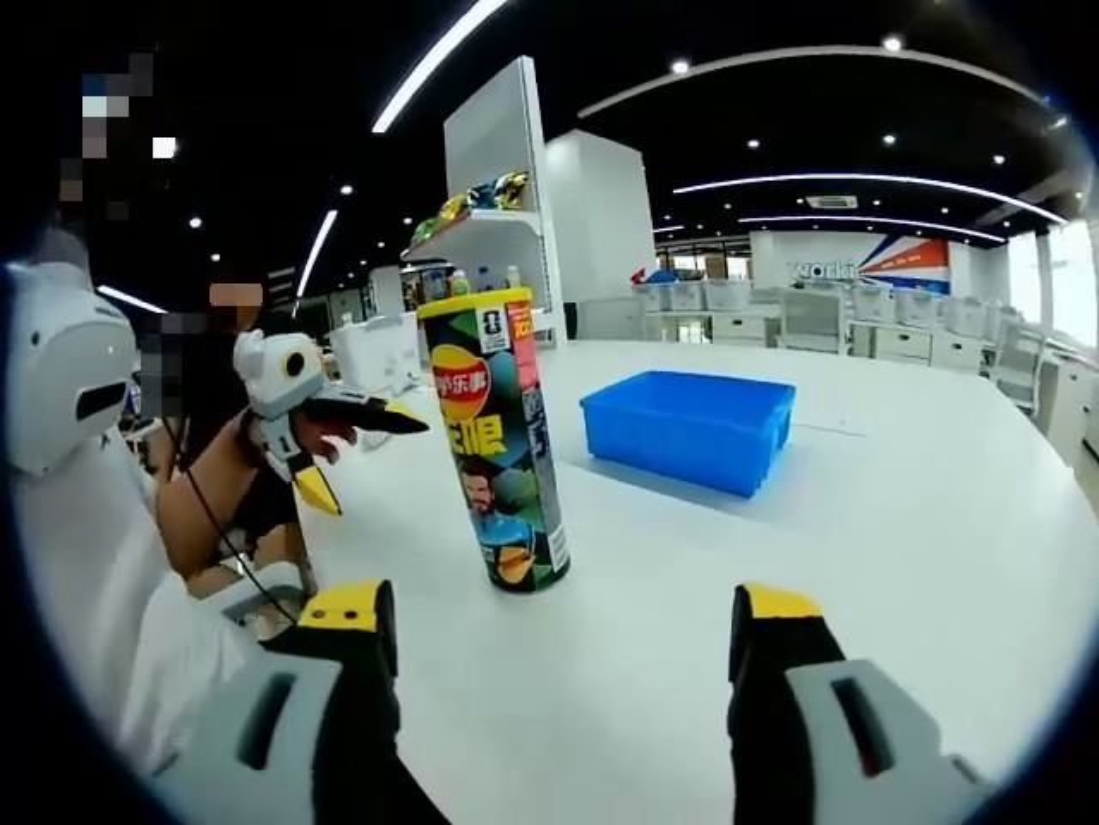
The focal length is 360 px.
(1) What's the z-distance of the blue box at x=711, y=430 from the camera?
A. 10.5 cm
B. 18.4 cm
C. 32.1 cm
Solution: C. 32.1 cm
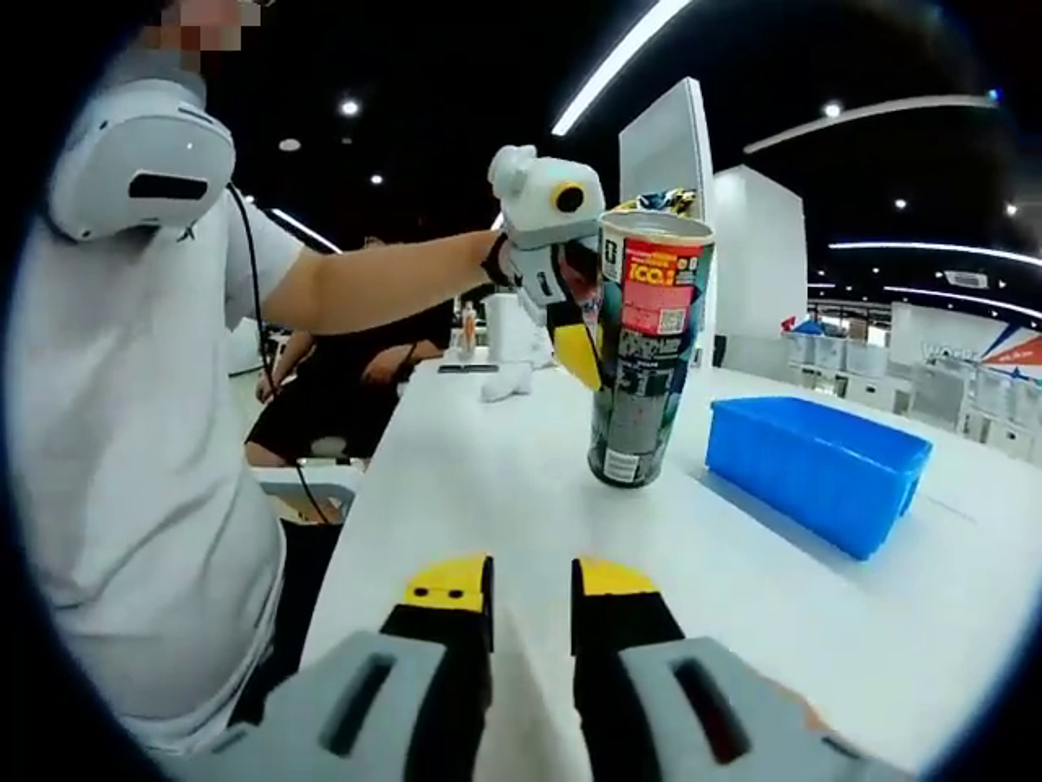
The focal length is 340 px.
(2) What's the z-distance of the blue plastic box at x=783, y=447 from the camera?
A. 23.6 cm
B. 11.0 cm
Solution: A. 23.6 cm
